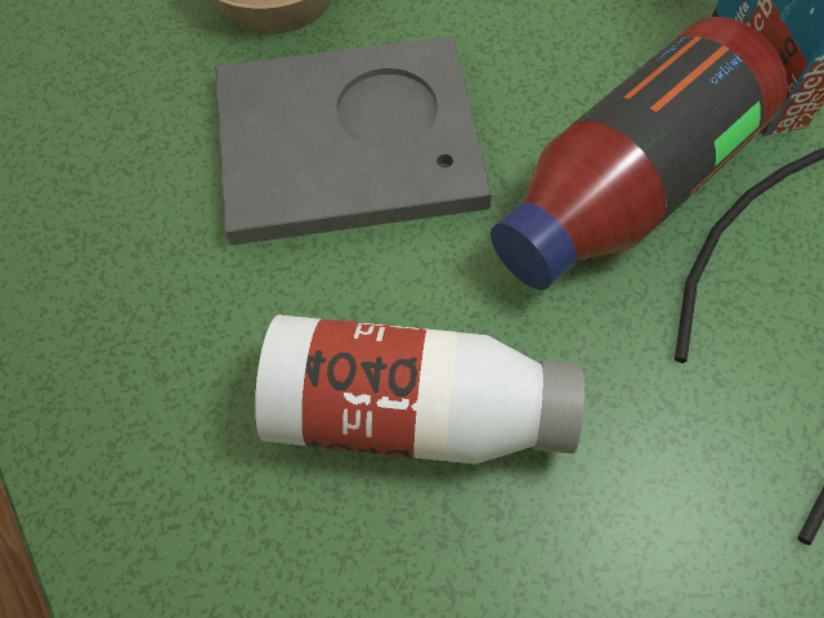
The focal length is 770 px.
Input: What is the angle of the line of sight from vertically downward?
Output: 25 degrees
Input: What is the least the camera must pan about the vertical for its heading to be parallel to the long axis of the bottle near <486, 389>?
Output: 82 degrees
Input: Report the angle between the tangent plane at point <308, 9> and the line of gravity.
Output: 21 degrees
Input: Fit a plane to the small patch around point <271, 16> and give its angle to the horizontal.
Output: 71 degrees
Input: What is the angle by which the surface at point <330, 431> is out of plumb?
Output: 25 degrees
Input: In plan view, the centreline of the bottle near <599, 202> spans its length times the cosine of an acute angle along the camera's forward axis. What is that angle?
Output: 49 degrees
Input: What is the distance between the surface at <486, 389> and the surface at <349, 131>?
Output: 6 inches
